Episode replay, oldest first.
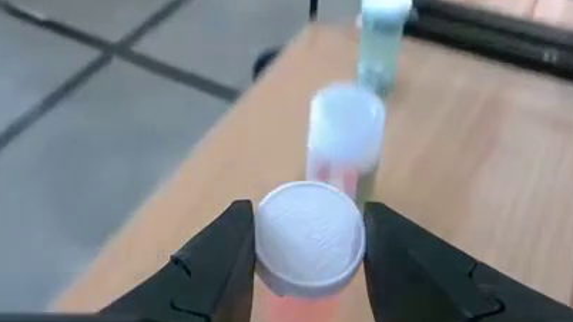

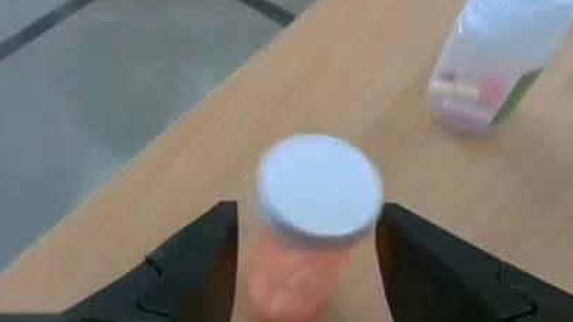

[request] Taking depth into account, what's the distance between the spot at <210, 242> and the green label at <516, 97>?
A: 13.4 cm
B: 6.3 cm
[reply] A
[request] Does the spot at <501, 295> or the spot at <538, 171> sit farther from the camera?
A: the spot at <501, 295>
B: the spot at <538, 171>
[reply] B
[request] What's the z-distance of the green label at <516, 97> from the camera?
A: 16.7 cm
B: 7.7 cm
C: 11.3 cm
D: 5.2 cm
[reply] A
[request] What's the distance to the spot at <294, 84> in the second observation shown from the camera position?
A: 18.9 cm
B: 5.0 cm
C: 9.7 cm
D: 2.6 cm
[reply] A
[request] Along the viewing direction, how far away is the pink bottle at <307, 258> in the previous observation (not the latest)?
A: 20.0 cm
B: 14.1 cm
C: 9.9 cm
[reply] C
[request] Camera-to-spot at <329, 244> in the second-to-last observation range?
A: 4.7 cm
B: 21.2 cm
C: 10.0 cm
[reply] C
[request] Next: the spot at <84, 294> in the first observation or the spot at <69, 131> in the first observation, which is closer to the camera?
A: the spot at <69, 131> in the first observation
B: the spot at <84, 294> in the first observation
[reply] B
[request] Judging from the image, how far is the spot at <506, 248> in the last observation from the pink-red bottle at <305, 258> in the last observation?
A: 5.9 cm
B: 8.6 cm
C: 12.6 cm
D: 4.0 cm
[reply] B
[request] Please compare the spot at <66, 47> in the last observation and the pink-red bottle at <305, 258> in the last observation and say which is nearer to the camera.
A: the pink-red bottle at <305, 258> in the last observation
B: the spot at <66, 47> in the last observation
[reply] A
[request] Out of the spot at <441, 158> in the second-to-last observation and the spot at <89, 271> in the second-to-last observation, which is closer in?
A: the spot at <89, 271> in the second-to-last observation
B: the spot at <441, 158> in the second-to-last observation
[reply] A
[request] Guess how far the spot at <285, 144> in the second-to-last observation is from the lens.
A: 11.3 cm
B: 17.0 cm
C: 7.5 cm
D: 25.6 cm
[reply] D
